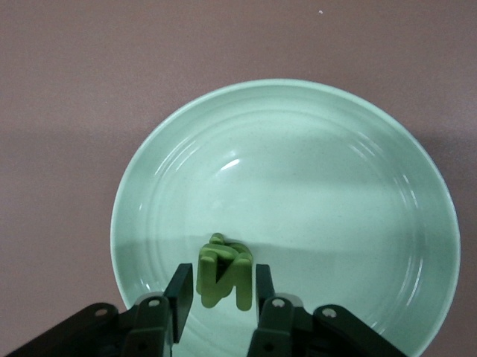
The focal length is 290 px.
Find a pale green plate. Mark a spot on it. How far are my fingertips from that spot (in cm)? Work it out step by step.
Where the fingertips would meet: at (222, 290), depth ≈ 16.4 cm
Pale green plate: at (294, 167), depth ≈ 18.0 cm
Forward = object depth - fingertip depth = 18.0 - 16.4 = 1.6 cm
Right of the fingertips ≈ 4.3 cm
Down from the fingertips ≈ -7.1 cm
Straight-line distance = √(forward² + right² + down²) = √(1.6² + 4.3² + (-7.1)²) = 8.5 cm
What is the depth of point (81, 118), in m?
0.199
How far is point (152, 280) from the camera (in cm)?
19.6
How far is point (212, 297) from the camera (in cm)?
15.8
